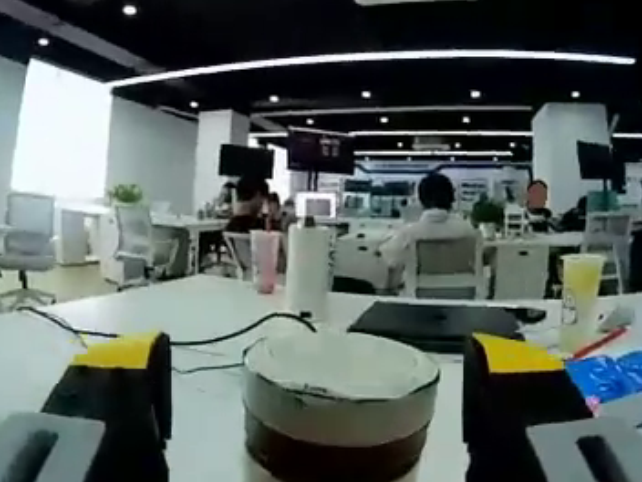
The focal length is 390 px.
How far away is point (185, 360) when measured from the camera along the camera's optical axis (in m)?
0.587

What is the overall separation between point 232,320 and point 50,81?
202.87 inches

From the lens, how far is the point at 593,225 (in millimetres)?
2243

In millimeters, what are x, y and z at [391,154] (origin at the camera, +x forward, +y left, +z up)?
(5442, -1029, 1243)

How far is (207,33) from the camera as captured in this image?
380.3 centimetres

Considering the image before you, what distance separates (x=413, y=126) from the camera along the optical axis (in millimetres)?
5375

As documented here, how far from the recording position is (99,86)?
486.7 centimetres

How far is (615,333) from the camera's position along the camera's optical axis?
0.619m

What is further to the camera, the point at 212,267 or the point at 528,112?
the point at 528,112

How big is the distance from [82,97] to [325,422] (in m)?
6.014

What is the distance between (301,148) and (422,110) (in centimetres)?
302.4

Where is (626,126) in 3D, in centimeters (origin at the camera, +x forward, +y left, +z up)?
(423.7, -460.4, 141.8)

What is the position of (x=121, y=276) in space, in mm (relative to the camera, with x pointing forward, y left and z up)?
(3502, 1982, -431)

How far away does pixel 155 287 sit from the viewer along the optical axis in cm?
104.0

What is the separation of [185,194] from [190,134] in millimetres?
1102

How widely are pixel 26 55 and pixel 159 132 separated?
2.756 m

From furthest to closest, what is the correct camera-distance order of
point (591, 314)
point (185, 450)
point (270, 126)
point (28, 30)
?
point (270, 126) > point (28, 30) > point (591, 314) > point (185, 450)

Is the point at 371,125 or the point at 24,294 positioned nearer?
the point at 24,294

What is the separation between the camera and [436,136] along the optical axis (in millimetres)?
5392

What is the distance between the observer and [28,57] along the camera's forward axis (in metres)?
3.477

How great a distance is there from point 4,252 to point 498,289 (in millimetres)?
3691

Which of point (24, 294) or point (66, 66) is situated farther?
point (66, 66)

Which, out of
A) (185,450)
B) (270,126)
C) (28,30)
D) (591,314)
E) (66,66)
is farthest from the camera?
(270,126)
